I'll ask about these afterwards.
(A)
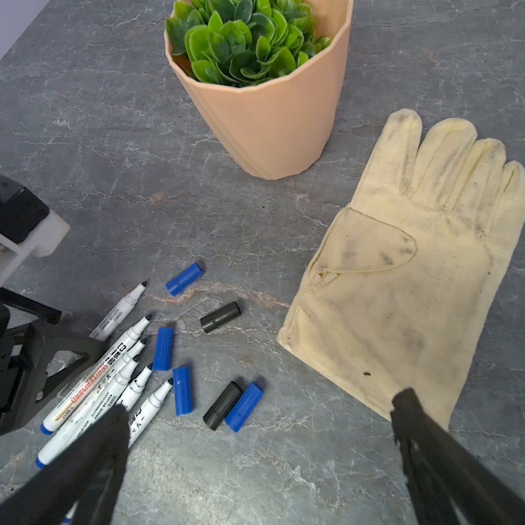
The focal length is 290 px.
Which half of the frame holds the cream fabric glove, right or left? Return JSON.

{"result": "right"}

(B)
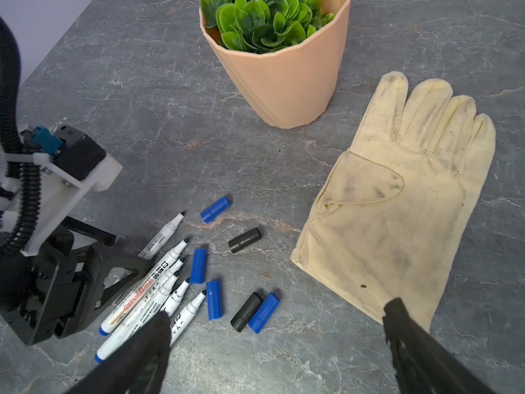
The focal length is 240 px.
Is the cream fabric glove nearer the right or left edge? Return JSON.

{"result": "right"}

